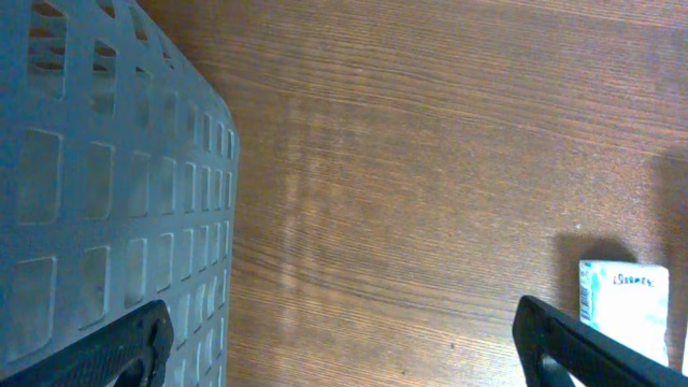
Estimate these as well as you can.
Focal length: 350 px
[request] If I want the jaws centered on the grey perforated bin at pixel (120, 140) vertically in the wrist view, how far up or down do I go? (in inches)
[reply] up by 1.3
[request] Which direction, left or right, aligns the end effector with the grey perforated bin at pixel (120, 140)?
[reply] left
[request] Along the approach vector, what's the offset from the TCP to the grey perforated bin at pixel (120, 140)? (in inches)
[reply] 2.3
